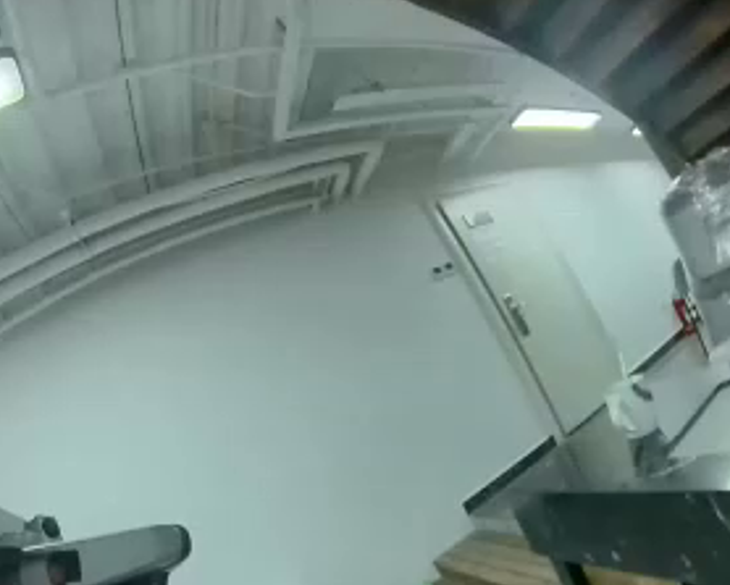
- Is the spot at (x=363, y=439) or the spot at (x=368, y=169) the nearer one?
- The nearer one is the spot at (x=363, y=439).
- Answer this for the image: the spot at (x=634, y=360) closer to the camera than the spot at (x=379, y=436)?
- No.
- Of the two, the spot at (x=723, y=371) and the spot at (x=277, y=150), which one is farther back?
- I think the spot at (x=277, y=150).
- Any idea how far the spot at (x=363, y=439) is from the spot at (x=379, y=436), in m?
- It's about 0.10 m.
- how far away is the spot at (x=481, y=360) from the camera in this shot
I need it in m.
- Depth: 2.67 m.
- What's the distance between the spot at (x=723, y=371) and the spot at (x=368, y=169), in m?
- Around 2.29 m, point to point.
